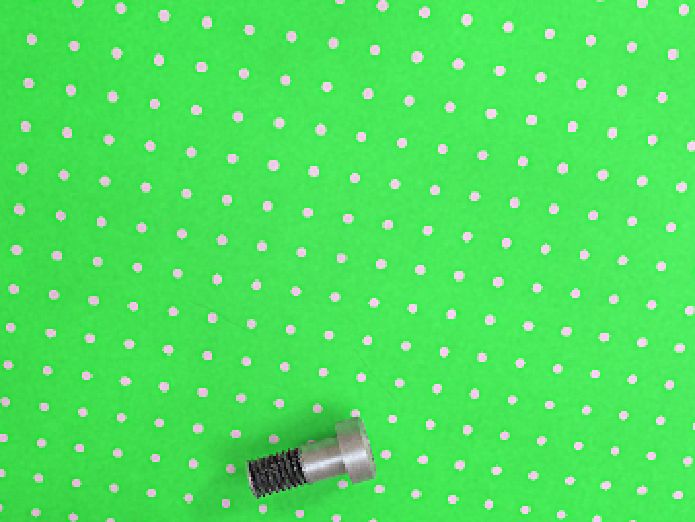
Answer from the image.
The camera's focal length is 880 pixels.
the spot at pixel (200, 313) distance from viewpoint - 337 mm
spatial distance the spot at pixel (342, 157) to the bolt at (315, 461) - 114 mm
the spot at pixel (342, 157) depth - 330 mm
the bolt at (315, 461) camera range - 328 mm
distance from the spot at pixel (99, 118) to the spot at pixel (634, 508) - 261 mm
the spot at pixel (644, 514) depth (from camera) - 359 mm
the spot at pixel (99, 118) distance from viewpoint - 323 mm
the spot at pixel (634, 508) distance from viewpoint - 358 mm
